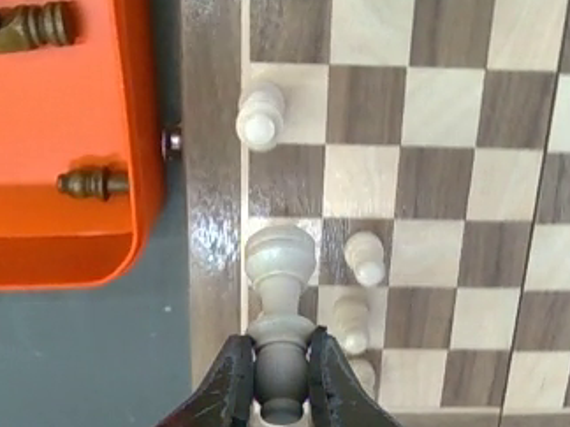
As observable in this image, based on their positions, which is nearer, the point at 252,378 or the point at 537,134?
the point at 252,378

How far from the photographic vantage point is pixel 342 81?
0.867ft

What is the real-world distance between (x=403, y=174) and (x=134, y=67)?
11.1 centimetres

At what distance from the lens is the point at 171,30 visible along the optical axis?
0.276 meters

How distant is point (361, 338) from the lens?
0.297 metres

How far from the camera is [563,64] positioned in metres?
0.263

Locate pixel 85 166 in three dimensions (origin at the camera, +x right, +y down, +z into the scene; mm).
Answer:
(-84, -20, 295)

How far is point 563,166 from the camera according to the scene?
276mm

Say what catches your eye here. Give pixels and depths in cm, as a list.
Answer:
- board (210,90): 26.5 cm

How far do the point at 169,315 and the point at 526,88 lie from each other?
185mm

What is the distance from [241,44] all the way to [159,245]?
0.101 meters

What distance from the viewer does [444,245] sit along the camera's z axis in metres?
0.287

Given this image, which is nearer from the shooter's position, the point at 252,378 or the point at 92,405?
the point at 252,378

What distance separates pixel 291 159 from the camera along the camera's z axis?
0.899 ft

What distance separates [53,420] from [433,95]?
9.45 inches

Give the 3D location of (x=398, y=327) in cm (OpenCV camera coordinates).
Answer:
(5.0, 5.0, 29.9)

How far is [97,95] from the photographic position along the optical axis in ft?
0.938

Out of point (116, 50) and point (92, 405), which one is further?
point (92, 405)
